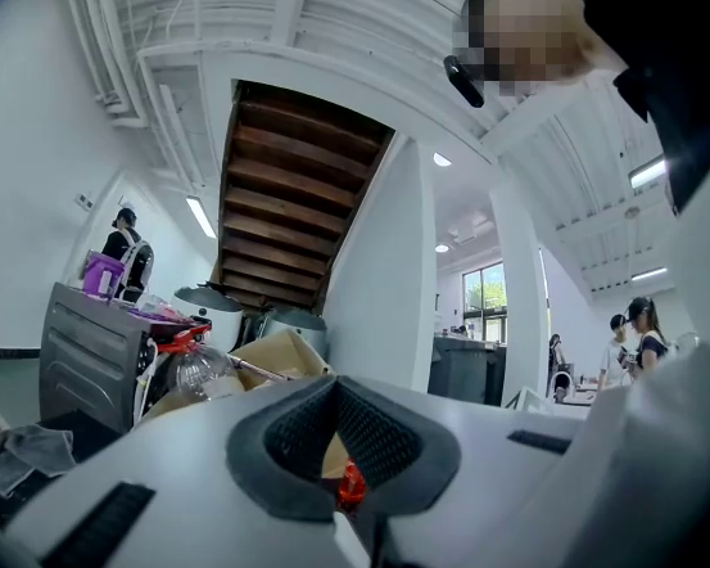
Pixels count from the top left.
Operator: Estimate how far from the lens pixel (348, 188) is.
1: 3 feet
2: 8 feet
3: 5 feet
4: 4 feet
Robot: 3
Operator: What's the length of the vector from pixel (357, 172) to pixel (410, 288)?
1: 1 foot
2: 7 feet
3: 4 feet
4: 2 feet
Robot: 3
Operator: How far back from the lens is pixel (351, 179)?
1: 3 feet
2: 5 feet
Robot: 2
